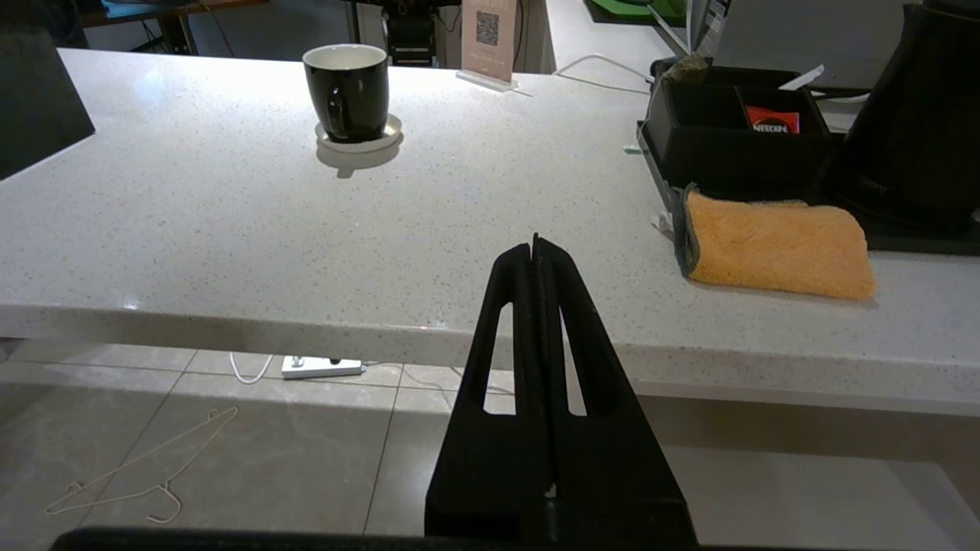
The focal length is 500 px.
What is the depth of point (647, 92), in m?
0.746
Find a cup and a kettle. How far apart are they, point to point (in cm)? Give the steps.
Cup: at (347, 89), depth ~ 51.4 cm
Kettle: at (919, 114), depth ~ 44.5 cm
Offset in the image plane ~ 54.1 cm
Depth offset = 51.4 - 44.5 = 6.9 cm
Straight-line distance = sqrt(offset in the image plane**2 + depth offset**2) = sqrt(54.1**2 + 6.9**2) = 54.5 cm
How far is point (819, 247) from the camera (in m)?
0.415
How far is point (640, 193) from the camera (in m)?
0.510
